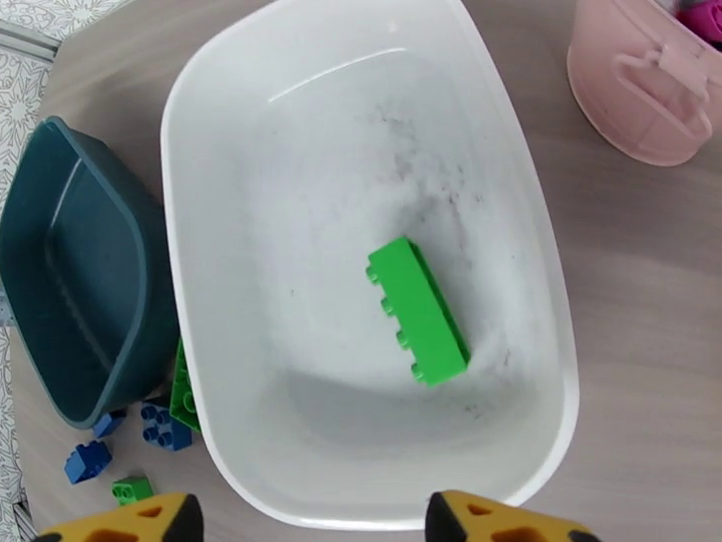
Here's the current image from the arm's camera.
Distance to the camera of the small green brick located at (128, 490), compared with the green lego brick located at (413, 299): farther.
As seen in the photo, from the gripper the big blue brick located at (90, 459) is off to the left.
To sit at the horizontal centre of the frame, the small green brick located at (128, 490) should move right.
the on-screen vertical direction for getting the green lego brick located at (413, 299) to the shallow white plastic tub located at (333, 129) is up
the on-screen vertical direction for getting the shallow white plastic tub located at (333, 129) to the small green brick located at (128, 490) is down
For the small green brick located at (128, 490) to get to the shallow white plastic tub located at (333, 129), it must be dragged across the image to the right.
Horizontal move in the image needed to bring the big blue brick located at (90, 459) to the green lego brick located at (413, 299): right.
